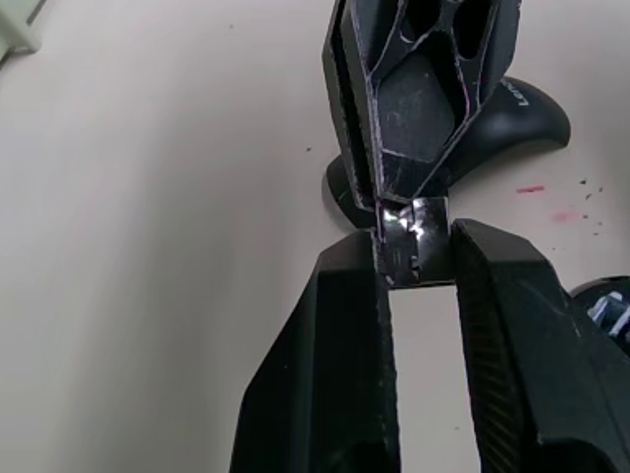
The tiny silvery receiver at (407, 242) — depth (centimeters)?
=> Approximately 10 cm.
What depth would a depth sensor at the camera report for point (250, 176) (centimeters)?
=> Approximately 32 cm.
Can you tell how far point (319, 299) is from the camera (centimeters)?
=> Approximately 8 cm.
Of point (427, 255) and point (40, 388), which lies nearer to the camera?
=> Point (427, 255).
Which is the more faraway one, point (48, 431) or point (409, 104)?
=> Point (48, 431).
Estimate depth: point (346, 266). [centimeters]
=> Approximately 8 cm.
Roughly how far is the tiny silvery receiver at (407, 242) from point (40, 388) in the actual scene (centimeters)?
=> Approximately 23 cm.
